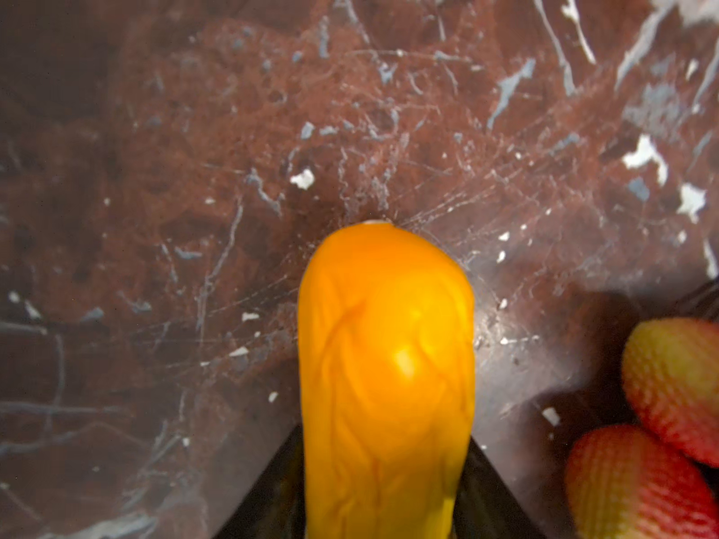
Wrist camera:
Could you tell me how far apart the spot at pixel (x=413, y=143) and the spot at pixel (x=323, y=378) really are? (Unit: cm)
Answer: about 6.7 centimeters
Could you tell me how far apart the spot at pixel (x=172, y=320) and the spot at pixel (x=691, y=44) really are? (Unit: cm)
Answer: about 17.8 centimeters
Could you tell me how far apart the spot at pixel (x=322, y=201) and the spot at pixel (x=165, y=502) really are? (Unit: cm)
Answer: about 10.6 centimeters
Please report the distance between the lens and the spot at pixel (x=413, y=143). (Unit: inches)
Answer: about 3.5 inches
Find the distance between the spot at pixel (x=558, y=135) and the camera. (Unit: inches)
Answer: about 3.5 inches
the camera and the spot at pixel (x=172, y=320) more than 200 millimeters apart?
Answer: nope
